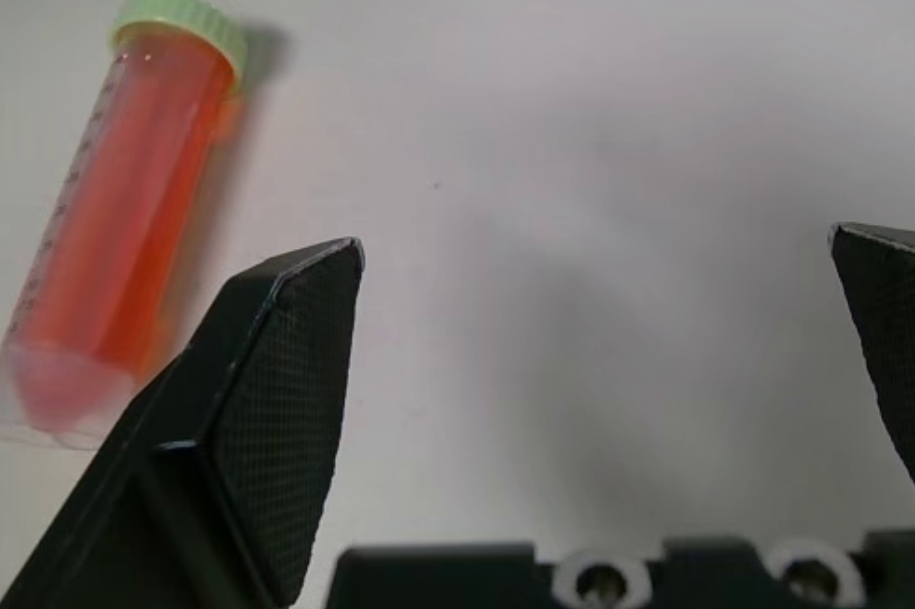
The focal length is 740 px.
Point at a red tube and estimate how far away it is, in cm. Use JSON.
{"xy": [118, 230], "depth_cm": 16.6}
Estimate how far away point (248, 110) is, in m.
0.200
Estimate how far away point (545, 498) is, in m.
0.141
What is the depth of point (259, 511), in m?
0.067
